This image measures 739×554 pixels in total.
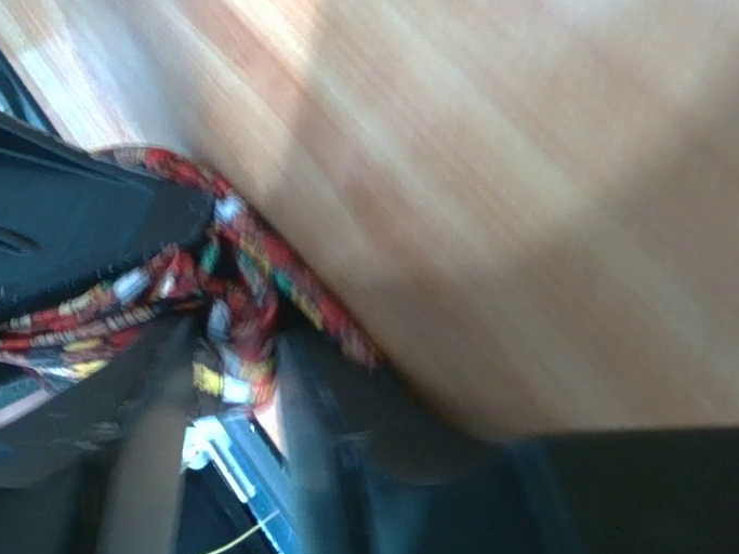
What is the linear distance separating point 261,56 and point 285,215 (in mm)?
37

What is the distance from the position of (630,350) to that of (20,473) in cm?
5.4

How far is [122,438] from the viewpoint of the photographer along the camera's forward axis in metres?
0.09

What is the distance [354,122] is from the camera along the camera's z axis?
0.267ft

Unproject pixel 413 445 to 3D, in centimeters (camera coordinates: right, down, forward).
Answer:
(0.4, 1.8, 7.7)

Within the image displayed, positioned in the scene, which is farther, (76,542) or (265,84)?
(265,84)

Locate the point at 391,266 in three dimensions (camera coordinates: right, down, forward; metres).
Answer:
(0.002, -0.001, 0.098)

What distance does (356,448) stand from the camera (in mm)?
84

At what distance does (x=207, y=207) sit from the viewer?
0.14 metres

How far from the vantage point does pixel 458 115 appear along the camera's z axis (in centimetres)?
6.5

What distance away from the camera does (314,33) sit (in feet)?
0.25

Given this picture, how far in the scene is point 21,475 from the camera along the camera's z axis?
0.187 feet

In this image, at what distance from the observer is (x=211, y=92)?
11.7 cm

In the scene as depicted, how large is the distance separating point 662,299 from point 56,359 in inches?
4.33

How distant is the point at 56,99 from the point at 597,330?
0.962ft

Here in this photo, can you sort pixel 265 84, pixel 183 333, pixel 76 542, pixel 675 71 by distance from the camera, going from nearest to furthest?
pixel 675 71 → pixel 76 542 → pixel 265 84 → pixel 183 333

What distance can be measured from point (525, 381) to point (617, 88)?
0.04 meters

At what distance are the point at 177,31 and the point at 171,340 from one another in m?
0.05

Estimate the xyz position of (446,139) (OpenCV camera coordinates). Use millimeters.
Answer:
(7, -13, 69)

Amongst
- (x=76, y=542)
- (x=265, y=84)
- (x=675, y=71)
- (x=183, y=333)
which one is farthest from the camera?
(x=183, y=333)

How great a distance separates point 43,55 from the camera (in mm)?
255

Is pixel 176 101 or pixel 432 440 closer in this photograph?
pixel 432 440

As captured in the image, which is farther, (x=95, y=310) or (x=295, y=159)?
(x=95, y=310)
